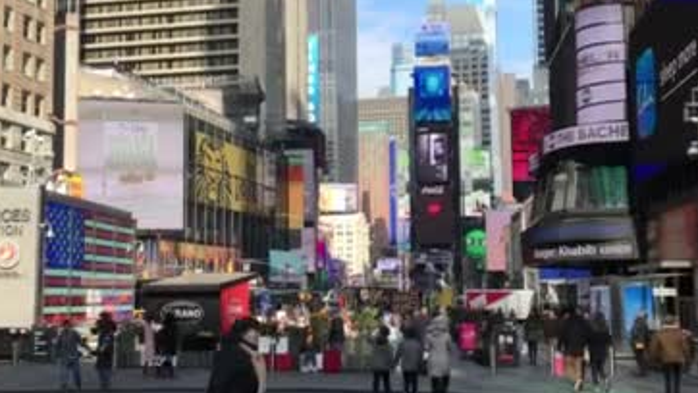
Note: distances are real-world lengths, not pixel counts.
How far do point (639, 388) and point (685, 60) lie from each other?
1811cm

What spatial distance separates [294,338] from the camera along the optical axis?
101ft

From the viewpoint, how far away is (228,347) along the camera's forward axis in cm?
950

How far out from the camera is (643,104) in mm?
45375

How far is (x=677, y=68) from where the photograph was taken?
39.5m

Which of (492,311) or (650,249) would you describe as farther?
(650,249)

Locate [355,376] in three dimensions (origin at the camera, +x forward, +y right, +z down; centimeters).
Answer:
(2869, 19, 501)

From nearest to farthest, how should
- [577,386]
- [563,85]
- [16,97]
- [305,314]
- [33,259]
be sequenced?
[577,386], [33,259], [305,314], [563,85], [16,97]

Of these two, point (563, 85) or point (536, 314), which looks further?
point (563, 85)

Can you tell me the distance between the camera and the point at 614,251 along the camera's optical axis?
1932 inches

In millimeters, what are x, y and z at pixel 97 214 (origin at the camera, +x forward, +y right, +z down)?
(41073, -9998, 727)

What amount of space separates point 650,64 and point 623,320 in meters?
13.3

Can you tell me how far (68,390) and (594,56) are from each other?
3300 cm

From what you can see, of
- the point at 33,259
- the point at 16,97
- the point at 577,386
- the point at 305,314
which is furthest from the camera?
the point at 16,97

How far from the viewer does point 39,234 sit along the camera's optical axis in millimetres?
36243

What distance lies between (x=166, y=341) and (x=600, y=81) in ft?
94.1

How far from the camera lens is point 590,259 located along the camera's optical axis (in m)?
50.2

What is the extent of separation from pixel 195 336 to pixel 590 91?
79.5 ft

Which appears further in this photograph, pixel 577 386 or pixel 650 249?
pixel 650 249

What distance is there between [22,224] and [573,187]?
27305 millimetres

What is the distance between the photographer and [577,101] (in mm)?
50791

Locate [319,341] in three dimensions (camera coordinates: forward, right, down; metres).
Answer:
(31.76, -0.92, 4.48)

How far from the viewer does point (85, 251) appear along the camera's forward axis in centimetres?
3996
